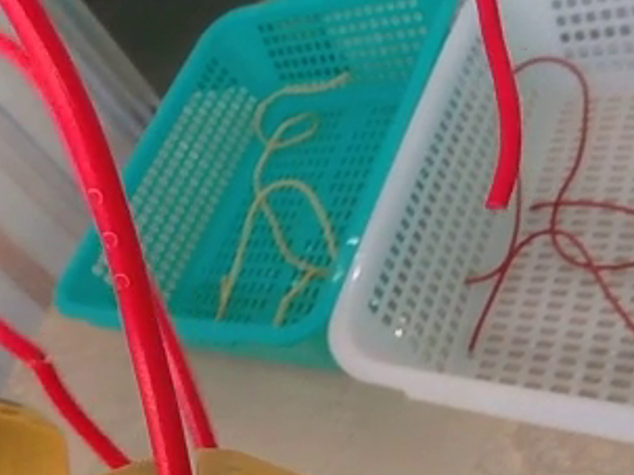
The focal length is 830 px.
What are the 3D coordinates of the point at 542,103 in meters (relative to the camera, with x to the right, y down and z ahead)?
(0.170, -0.103, 0.657)

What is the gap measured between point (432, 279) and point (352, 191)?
0.577 feet

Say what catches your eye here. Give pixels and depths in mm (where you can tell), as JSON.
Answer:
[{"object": "red cable", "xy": [118, 247]}, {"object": "white basket", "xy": [570, 400], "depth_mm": 406}, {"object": "teal basket", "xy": [363, 44], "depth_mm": 752}]

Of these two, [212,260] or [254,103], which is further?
[254,103]

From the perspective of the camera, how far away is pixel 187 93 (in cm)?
75.5

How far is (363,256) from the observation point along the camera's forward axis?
51.8 centimetres

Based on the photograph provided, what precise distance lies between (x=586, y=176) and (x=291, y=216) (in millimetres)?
240

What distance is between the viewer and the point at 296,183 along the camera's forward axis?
0.695m

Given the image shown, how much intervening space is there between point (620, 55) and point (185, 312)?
395mm

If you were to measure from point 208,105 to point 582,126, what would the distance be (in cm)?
32.9

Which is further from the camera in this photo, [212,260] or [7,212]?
[7,212]

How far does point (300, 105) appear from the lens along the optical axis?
31.84 inches

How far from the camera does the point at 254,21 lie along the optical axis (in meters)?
0.782

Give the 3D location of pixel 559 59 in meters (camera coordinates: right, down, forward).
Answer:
(0.181, -0.136, 0.652)

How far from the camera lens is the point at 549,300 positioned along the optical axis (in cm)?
56.2

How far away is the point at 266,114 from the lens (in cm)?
82.0

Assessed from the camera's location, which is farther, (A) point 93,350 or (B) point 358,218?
(A) point 93,350

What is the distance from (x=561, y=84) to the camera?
66.0cm
